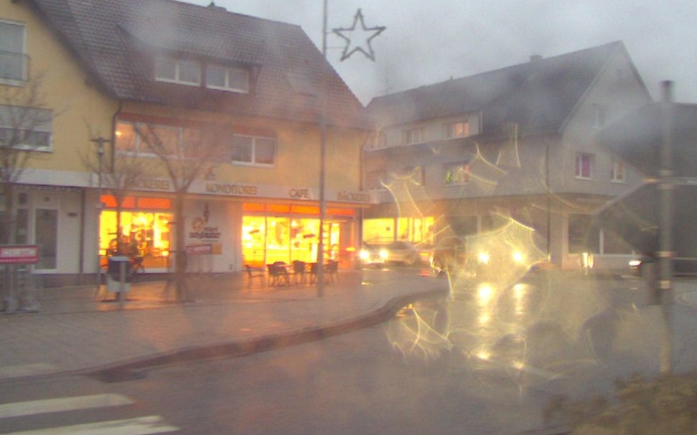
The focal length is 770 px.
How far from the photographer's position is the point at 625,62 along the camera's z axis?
150 feet

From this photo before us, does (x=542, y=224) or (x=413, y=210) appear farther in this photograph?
(x=413, y=210)

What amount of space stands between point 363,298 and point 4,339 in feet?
24.2

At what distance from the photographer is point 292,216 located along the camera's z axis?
3237 cm

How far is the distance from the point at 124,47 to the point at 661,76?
27.6 metres

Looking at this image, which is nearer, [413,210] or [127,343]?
[127,343]

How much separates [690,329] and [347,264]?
2290 cm

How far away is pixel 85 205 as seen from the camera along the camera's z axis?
26.9 meters

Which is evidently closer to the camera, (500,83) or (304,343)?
(304,343)

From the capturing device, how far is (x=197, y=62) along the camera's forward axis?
1194 inches

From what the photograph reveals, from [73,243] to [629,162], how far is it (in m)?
24.7

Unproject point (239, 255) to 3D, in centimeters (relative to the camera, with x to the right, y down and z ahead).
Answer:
(-443, 148, 3074)

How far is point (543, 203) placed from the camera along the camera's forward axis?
42735 mm

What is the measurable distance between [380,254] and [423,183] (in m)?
10.8

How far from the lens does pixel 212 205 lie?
30018mm

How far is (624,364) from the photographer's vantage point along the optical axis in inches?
335

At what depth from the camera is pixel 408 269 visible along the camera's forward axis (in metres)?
32.2

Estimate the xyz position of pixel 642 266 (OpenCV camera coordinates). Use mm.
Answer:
(1796, 288, 4802)

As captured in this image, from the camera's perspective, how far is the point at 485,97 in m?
47.1

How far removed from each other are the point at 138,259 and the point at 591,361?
71.2 feet

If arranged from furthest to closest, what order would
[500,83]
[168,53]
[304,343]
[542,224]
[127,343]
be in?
[500,83], [542,224], [168,53], [304,343], [127,343]

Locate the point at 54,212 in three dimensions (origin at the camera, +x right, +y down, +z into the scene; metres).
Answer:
(-10.32, -0.17, 26.26)

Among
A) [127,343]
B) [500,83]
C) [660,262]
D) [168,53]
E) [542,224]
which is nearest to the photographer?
[660,262]
